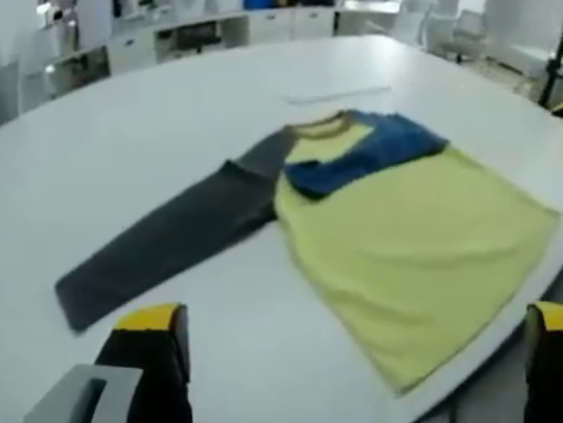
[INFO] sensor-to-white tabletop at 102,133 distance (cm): 58.6
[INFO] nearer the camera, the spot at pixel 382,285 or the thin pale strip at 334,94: spot at pixel 382,285
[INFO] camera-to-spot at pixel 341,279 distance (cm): 29.9
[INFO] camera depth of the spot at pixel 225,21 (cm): 259.4
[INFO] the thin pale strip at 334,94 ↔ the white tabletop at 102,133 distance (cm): 55.7
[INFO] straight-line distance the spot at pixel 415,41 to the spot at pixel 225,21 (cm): 188.8
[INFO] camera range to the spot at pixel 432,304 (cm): 26.5
